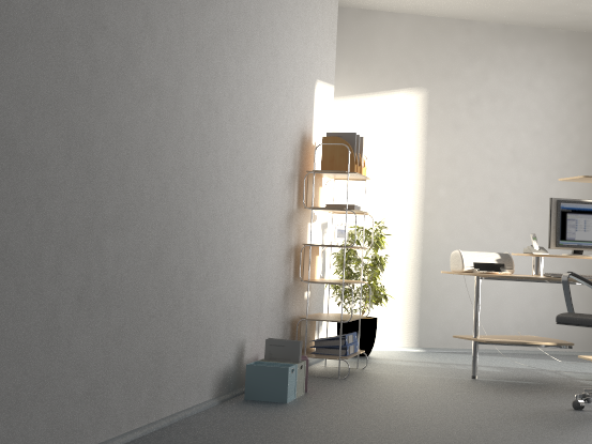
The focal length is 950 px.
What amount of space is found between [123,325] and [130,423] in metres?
0.44

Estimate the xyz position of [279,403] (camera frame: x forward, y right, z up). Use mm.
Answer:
(5216, -86, -987)

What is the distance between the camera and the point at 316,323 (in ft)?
23.6

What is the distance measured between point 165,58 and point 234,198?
120 cm

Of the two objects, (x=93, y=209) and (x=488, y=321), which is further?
(x=488, y=321)

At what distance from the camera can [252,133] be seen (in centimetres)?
554

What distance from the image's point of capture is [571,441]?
4518mm

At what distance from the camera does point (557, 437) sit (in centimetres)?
461

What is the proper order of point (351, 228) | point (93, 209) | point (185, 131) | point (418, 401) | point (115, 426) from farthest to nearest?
1. point (351, 228)
2. point (418, 401)
3. point (185, 131)
4. point (115, 426)
5. point (93, 209)

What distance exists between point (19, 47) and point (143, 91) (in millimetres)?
975

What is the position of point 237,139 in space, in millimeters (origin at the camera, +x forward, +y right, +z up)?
(5298, -328, 461)

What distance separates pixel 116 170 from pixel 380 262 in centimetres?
419

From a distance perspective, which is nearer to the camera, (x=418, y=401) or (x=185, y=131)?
(x=185, y=131)

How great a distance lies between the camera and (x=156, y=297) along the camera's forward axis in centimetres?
435

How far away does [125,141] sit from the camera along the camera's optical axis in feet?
13.0

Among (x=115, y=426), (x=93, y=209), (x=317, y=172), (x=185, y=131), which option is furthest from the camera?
(x=317, y=172)

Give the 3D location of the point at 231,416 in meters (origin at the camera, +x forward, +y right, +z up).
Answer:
(4.76, -0.32, -0.96)

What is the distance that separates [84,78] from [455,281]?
5435mm

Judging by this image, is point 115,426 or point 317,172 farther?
point 317,172

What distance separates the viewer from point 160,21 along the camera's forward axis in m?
4.24

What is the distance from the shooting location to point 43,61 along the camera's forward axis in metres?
3.32

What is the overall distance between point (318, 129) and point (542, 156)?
264 centimetres

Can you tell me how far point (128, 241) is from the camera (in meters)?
4.04
